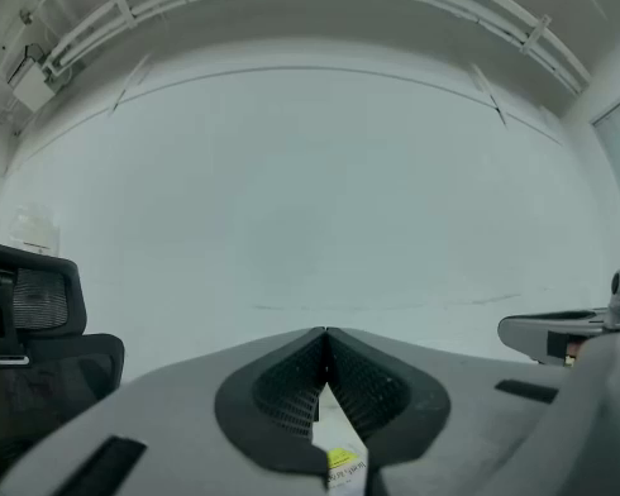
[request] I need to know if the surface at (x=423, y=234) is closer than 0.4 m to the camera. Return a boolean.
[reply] False
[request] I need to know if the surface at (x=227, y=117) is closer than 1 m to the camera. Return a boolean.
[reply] True
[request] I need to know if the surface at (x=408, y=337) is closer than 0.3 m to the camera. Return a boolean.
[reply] False
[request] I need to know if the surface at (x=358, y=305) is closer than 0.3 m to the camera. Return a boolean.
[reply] False
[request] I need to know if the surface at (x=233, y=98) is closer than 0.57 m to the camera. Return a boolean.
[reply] False
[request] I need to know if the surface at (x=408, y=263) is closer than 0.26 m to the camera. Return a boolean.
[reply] False
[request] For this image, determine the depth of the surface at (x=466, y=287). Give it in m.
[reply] 0.542
